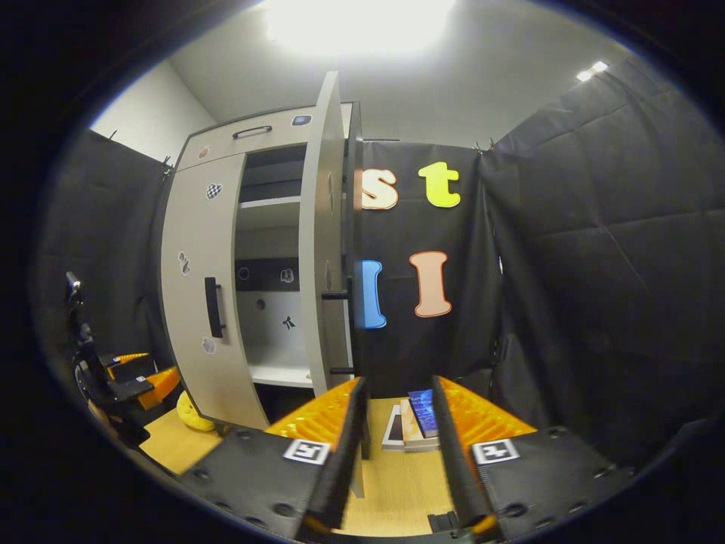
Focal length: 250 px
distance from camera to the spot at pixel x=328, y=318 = 267 mm.
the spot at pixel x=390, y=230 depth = 993 mm.
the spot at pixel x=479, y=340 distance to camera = 926 mm.
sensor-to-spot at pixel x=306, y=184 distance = 215 mm.
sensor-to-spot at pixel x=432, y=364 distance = 972 mm.
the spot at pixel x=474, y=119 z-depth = 961 mm.
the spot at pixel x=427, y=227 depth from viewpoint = 987 mm.
